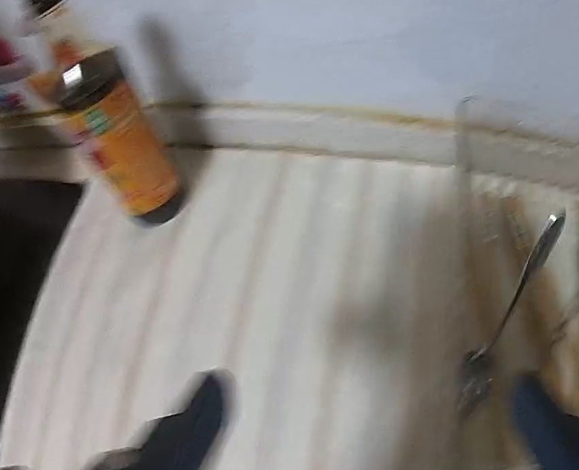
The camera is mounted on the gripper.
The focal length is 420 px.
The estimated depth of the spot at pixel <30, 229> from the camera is 0.421 metres.
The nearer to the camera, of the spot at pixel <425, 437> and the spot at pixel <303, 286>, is the spot at pixel <425, 437>.
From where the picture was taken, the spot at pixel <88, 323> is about 0.350 metres away.
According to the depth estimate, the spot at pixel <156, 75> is 0.383 metres from the camera.
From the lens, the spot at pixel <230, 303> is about 0.339 metres away.
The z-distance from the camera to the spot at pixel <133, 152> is 0.316 metres.
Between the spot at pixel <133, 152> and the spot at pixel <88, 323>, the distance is 0.160 metres.
